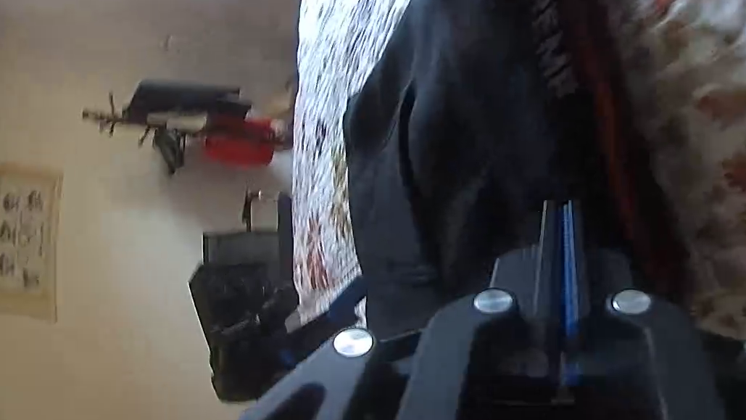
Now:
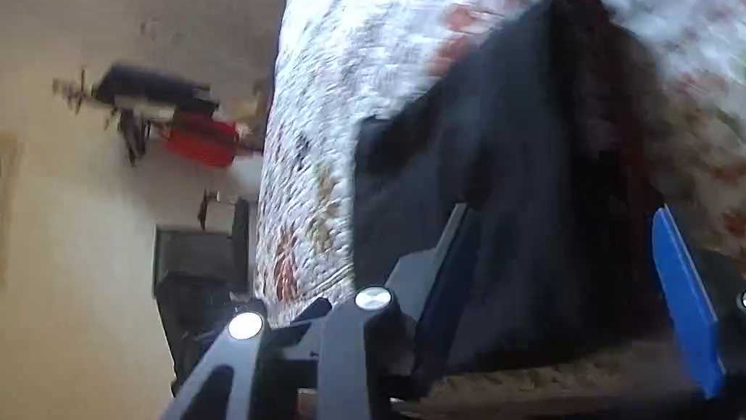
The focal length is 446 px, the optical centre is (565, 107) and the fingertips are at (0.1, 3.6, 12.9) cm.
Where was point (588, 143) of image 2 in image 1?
[555, 88]
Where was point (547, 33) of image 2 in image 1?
out of view
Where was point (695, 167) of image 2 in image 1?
[685, 105]
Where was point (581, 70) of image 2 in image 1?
[537, 1]
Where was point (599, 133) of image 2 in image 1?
[564, 74]
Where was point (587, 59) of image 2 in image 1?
out of view
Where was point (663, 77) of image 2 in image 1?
out of view
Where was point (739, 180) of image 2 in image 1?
[740, 116]
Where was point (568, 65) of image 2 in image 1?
out of view
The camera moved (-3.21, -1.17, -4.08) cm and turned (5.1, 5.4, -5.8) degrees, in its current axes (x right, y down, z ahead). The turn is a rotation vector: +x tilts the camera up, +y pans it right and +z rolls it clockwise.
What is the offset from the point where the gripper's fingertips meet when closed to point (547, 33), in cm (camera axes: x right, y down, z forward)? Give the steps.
Same point in image 1: out of view, so can't triangulate
Depth ≈ 20.3 cm
Right of the camera = (x − centre x) × depth / focal length = (547 − 565) × 20.3 / 446 = -0.8 cm
Down from the camera = (y − centre y) × depth / focal length = (33 − 107) × 20.3 / 446 = -3.4 cm
Offset = (right, down, depth) − fingertips = (-0.8, -3.4, 20.3) − (0.1, 3.6, 12.9) = (-0.9, -7.0, 7.4) cm
Would closing now pinch that exact spot? no
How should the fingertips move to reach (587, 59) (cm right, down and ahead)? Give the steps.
Same point in image 1: out of view, so can't triangulate
Depth ≈ 20.1 cm
Right of the camera = (x − centre x) × depth / focal length = (587 − 565) × 20.1 / 446 = 1.0 cm
Down from the camera = (y − centre y) × depth / focal length = (59 − 107) × 20.1 / 446 = -2.2 cm
Offset = (right, down, depth) − fingertips = (1.0, -2.2, 20.1) − (0.1, 3.6, 12.9) = (0.9, -5.8, 7.2) cm
Would closing now pinch that exact spot? no
